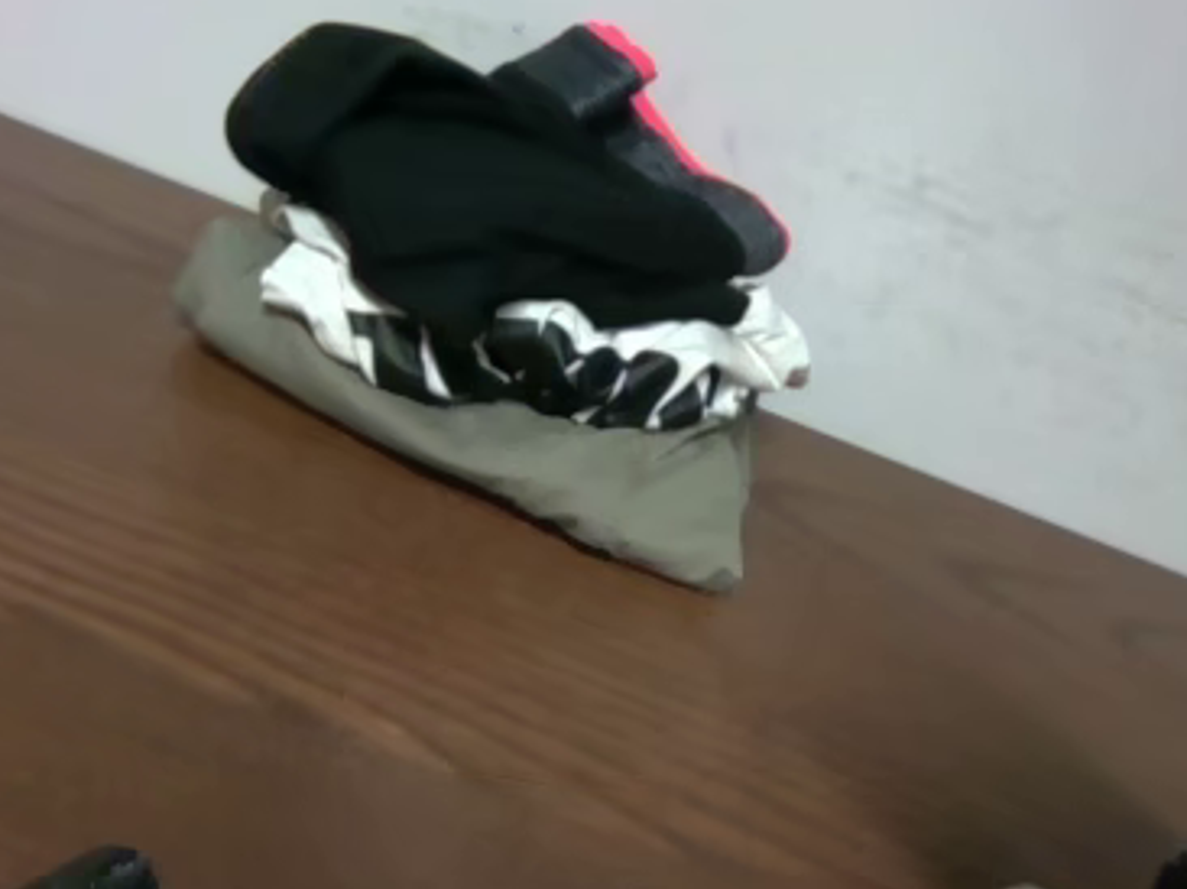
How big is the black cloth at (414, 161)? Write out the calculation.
Real size: about 19.3 cm
Endpoints: (269, 60), (647, 323)
Apparent size = sqrt((647 - 269)^2 + (323 - 60)^2) = 460 px
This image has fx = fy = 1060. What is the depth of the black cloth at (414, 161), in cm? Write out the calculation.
Depth = focal length * real size / apparent size = 1060 * 19.3 / 460 = 44.5 cm
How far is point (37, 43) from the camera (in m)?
0.569
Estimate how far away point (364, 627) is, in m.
0.357
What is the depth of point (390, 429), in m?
0.431
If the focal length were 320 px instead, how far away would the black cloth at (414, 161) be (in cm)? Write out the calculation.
Depth = focal length * real size / apparent size = 320 * 19.3 / 460 = 13.4 cm
